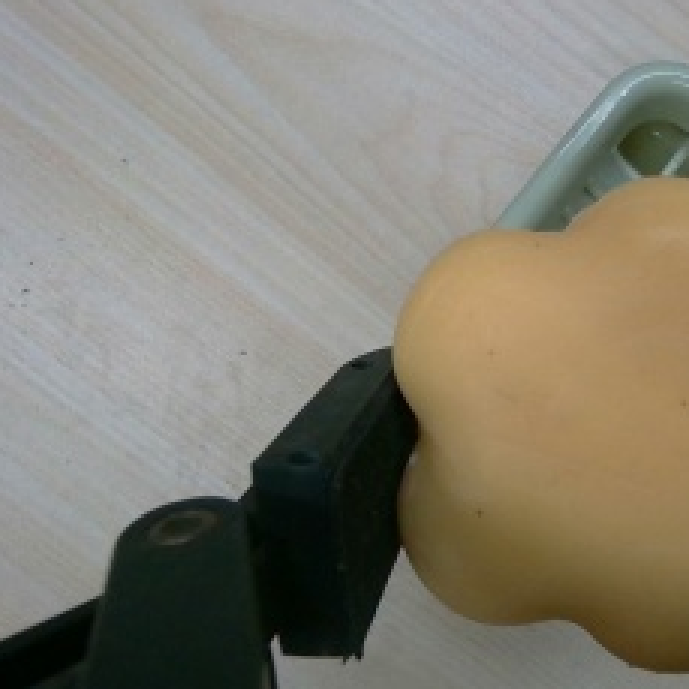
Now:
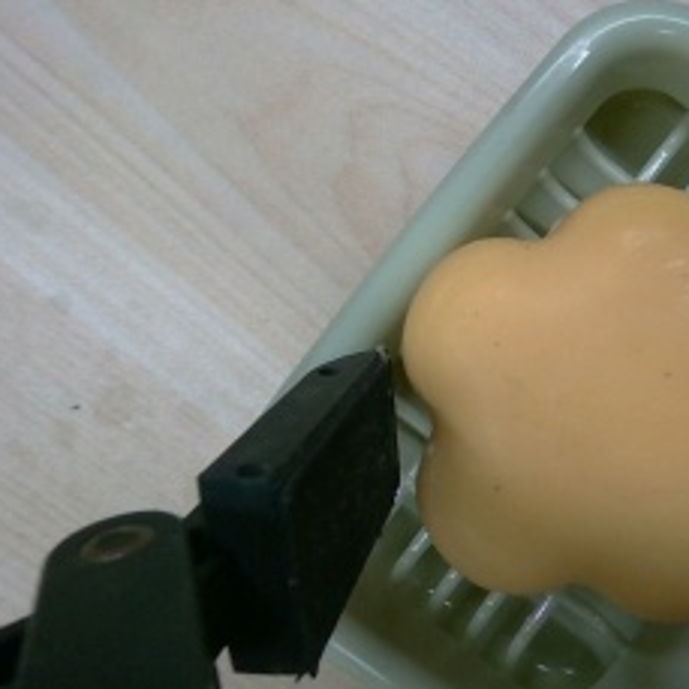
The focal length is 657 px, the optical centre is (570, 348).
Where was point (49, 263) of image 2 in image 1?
[224, 247]
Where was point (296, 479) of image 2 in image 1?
on the gripper
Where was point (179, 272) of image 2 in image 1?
[318, 253]
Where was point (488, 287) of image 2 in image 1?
moved
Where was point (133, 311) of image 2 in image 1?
[285, 282]
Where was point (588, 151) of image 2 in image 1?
[619, 164]
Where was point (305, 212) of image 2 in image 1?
[411, 209]
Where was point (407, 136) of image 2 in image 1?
[485, 155]
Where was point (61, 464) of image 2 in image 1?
[231, 395]
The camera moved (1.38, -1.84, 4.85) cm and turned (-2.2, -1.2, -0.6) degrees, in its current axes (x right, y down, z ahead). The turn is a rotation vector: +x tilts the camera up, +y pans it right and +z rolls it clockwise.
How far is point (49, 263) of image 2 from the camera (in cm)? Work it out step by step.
Match in image 1: (224, 247)
Lens distortion: small
Corrected for the turn = (224, 247) rotated by (2.2, 1.2, 0.6) degrees = (240, 219)
Parallax in x = 240 - 49 = 191 px
Pixels from centre = 240 - 570 = -330 px
Depth = (focal length * move right - pixels from centre * move ahead) / parallax = (657 * 1.38 - (-330) * 4.85) / 191 = (906.66 - (-1600.5)) / 191 = 2507.16 / 191 = 13.1 cm
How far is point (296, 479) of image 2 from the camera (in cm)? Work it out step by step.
Match in image 1: it moves with the camera, so can't triangulate
Depth by eye: about 6.4 cm
